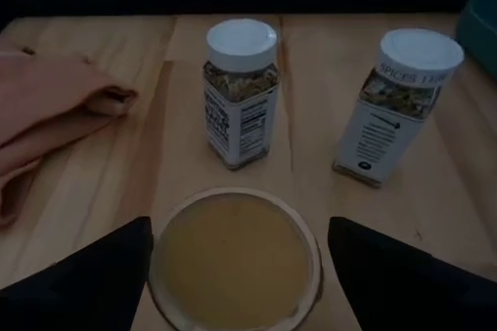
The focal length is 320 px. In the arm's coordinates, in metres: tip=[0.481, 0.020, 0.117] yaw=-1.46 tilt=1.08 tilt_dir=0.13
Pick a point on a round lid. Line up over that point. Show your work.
Round lid: pixel (422, 49)
Spot straight below the gripper: (243, 233)
Offset right in the image ≈ 0.111 m
Offset up in the image ≈ 0.117 m
Image right, in the arm's axes = (cos(yaw), sin(yaw)) = (cos(-1.46), sin(-1.46)) = (0.111, -0.994)
Image up, in the arm's axes = (-sin(yaw), cos(yaw)) = (0.994, 0.111)
Move = offset right × image right + offset up × image up = 0.111 × (0.111, -0.994) + 0.117 × (0.994, 0.111) = (0.129, -0.097) m
New position = tip + move = (0.481, 0.020) + (0.129, -0.097) = (0.610, -0.077) m
Length of the move = √(0.129² + (-0.097)²) = 0.161 m
Lined up before moving (within 0.02 m)? 0.161 ≥ 0.02, so no
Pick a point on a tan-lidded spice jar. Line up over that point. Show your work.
Tan-lidded spice jar: pixel (242, 76)
Spot straight below the gripper: (243, 233)
Offset right in the image ≈ 0.007 m
Offset up in the image ≈ 0.126 m
Image right, in the arm's axes = (cos(yaw), sin(yaw)) = (cos(-1.46), sin(-1.46)) = (0.111, -0.994)
Image up, in the arm's axes = (-sin(yaw), cos(yaw)) = (0.994, 0.111)
Move = offset right × image right + offset up × image up = 0.007 × (0.111, -0.994) + 0.126 × (0.994, 0.111) = (0.126, 0.007) m
New position = tip + move = (0.481, 0.020) + (0.126, 0.007) = (0.607, 0.027) m
Length of the move = √(0.126² + 0.007²) = 0.126 m
Lined up before moving (within 0.02 m)? 0.126 ≥ 0.02, so no
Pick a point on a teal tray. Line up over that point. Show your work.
Teal tray: pixel (484, 39)
Spot straight below the gripper: (243, 233)
Offset right in the image ≈ 0.266 m
Offset up in the image ≈ 0.262 m
Image right, in the arm's axes = (cos(yaw), sin(yaw)) = (cos(-1.46), sin(-1.46)) = (0.111, -0.994)
Image up, in the arm's axes = (-sin(yaw), cos(yaw)) = (0.994, 0.111)
Move = offset right × image right + offset up × image up = 0.266 × (0.111, -0.994) + 0.262 × (0.994, 0.111) = (0.290, -0.235) m
New position = tip + move = (0.481, 0.020) + (0.290, -0.235) = (0.771, -0.215) m
Length of the move = √(0.290² + (-0.235)²) = 0.373 m
Lined up before moving (within 0.02 m)? 0.373 ≥ 0.02, so no
